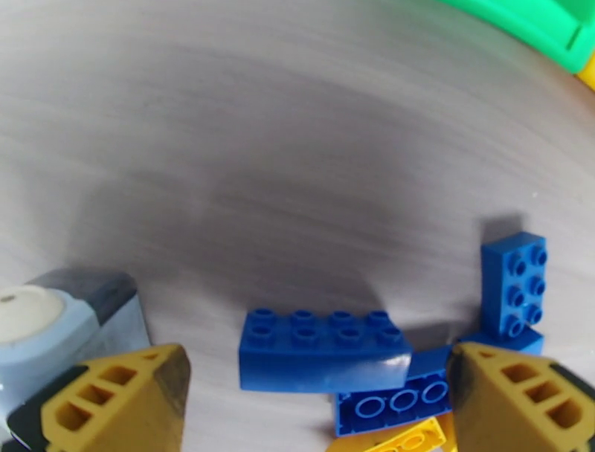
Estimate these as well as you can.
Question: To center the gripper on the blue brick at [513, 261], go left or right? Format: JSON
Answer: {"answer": "right"}

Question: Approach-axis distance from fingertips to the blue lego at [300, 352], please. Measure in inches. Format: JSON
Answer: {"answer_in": 0.3}

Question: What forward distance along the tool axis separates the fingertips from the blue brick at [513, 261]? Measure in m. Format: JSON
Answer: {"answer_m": 0.033}

